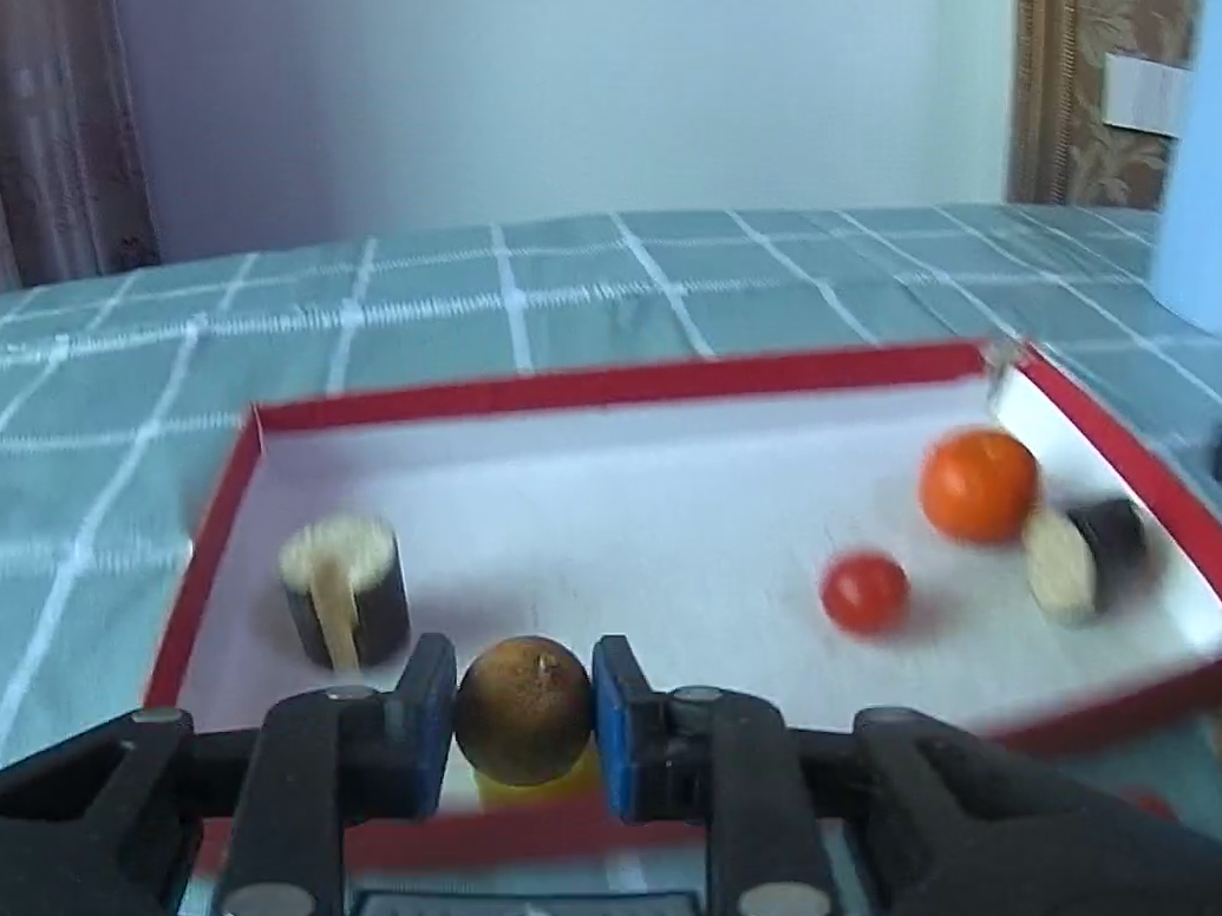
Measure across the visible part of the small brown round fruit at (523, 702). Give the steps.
True span ≈ 2.3 cm
Endpoints: (523, 636), (523, 785)
Span in pixels = 785 − 636 = 149 px
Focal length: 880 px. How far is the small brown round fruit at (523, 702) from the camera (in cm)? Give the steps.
Distance from the camera = focal length × true span / span in pixels = 880 × 2.3 / 149 = 13.6 cm
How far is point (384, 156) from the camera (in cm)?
115.0
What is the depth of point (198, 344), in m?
0.46
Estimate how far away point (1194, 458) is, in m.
0.31
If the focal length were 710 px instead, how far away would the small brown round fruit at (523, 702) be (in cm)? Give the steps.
Distance from the camera = focal length × true span / span in pixels = 710 × 2.3 / 149 = 11.0 cm
